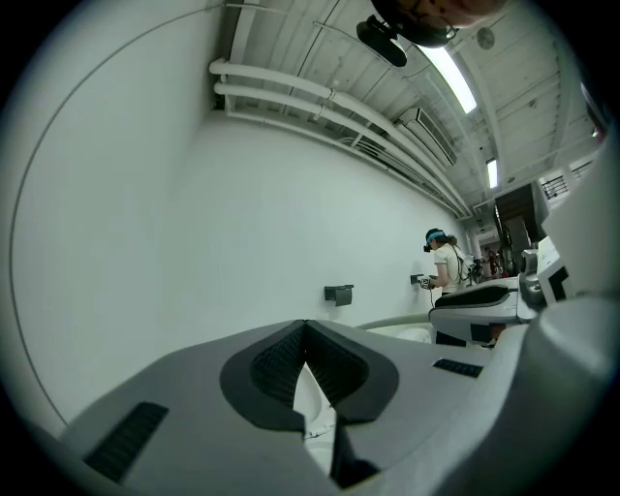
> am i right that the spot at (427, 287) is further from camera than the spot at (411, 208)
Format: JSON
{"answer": false}
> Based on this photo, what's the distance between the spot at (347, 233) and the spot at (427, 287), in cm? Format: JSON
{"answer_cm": 112.5}
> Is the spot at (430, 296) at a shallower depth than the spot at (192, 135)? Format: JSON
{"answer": false}
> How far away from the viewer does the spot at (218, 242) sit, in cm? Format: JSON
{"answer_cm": 73.3}
